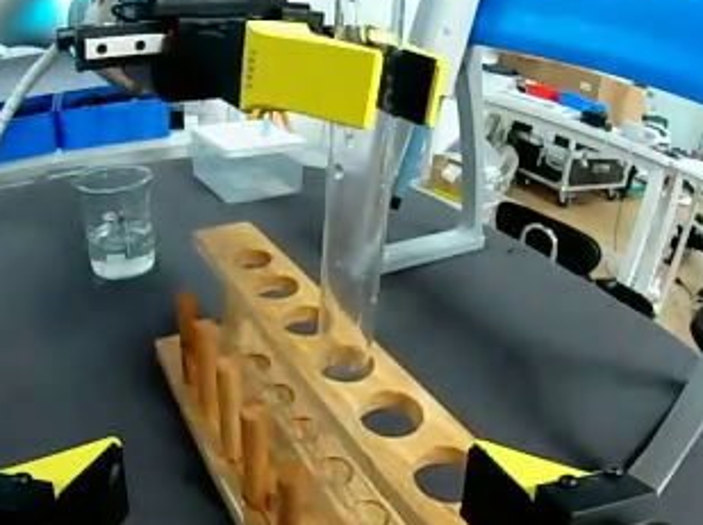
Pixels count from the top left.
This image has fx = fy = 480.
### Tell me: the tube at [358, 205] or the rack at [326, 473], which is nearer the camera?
the tube

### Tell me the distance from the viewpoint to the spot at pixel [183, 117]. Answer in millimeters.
about 1797 mm

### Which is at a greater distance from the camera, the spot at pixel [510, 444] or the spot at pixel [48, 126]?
the spot at pixel [48, 126]

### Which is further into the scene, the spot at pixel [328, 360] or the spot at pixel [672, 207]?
the spot at pixel [672, 207]

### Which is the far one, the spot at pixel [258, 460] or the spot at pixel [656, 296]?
the spot at pixel [656, 296]

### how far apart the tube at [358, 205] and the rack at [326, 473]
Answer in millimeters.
about 132 mm

